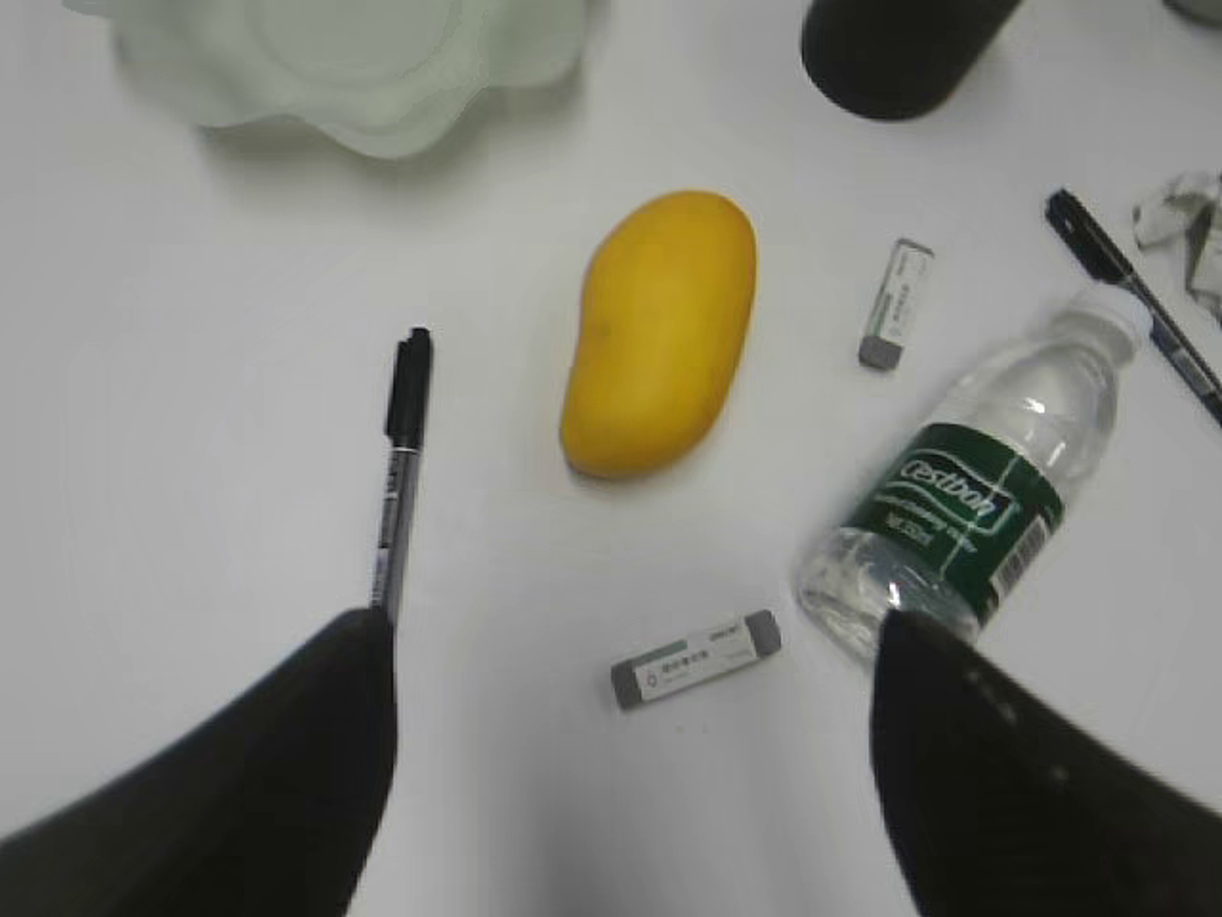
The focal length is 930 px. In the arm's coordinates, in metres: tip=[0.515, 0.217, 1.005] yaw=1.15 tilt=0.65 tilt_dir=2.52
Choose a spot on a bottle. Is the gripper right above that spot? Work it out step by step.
Bottle: pixel (957, 520)
Spot straight below the gripper: (532, 686)
Error right in the picture ≈ 0.132 m
Error up in the picture ≈ 0.053 m
Picture right, in the arm's axes = (cos(yaw), sin(yaw)) = (cos(1.15), sin(1.15)) = (0.408, 0.913)
Picture up, in the arm's axes = (-sin(yaw), cos(yaw)) = (-0.913, 0.408)
Move = error right × picture right + error up × picture up = 0.132 × (0.408, 0.913) + 0.053 × (-0.913, 0.408) = (0.005, 0.142) m
New position = tip + move = (0.515, 0.217) + (0.005, 0.142) = (0.520, 0.359) m
Length of the move = √(0.005² + 0.142²) = 0.142 m
Lined up (within 0.02 m)? 0.142 ≥ 0.02, so no
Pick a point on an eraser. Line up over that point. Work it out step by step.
Eraser: pixel (707, 654)
Spot straight below the gripper: (532, 686)
Error right in the picture ≈ 0.062 m
Error up in the picture ≈ 0.013 m
Picture right, in the arm's axes = (cos(yaw), sin(yaw)) = (cos(1.15), sin(1.15)) = (0.408, 0.913)
Picture up, in the arm's axes = (-sin(yaw), cos(yaw)) = (-0.913, 0.408)
Move = error right × picture right + error up × picture up = 0.062 × (0.408, 0.913) + 0.013 × (-0.913, 0.408) = (0.013, 0.062) m
New position = tip + move = (0.515, 0.217) + (0.013, 0.062) = (0.528, 0.279) m
Length of the move = √(0.013² + 0.062²) = 0.063 m
Lined up before the move (within 0.02 m)? 0.063 ≥ 0.02, so no
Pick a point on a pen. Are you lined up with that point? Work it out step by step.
Pen: pixel (1104, 262)
Spot straight below the gripper: (532, 686)
Error right in the picture ≈ 0.237 m
Error up in the picture ≈ 0.178 m
Picture right, in the arm's axes = (cos(yaw), sin(yaw)) = (cos(1.15), sin(1.15)) = (0.408, 0.913)
Picture up, in the arm's axes = (-sin(yaw), cos(yaw)) = (-0.913, 0.408)
Move = error right × picture right + error up × picture up = 0.237 × (0.408, 0.913) + 0.178 × (-0.913, 0.408) = (-0.066, 0.289) m
New position = tip + move = (0.515, 0.217) + (-0.066, 0.289) = (0.449, 0.506) m
Length of the move = √((-0.066)² + 0.289²) = 0.296 m
Lined up (within 0.02 m)? 0.296 ≥ 0.02, so no
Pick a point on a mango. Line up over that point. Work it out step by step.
Mango: pixel (669, 295)
Spot straight below the gripper: (532, 686)
Error right in the picture ≈ 0.039 m
Error up in the picture ≈ 0.129 m
Picture right, in the arm's axes = (cos(yaw), sin(yaw)) = (cos(1.15), sin(1.15)) = (0.408, 0.913)
Picture up, in the arm's axes = (-sin(yaw), cos(yaw)) = (-0.913, 0.408)
Move = error right × picture right + error up × picture up = 0.039 × (0.408, 0.913) + 0.129 × (-0.913, 0.408) = (-0.102, 0.088) m
New position = tip + move = (0.515, 0.217) + (-0.102, 0.088) = (0.413, 0.305) m
Length of the move = √((-0.102)² + 0.088²) = 0.135 m
Lined up before the move (within 0.02 m)? 0.135 ≥ 0.02, so no
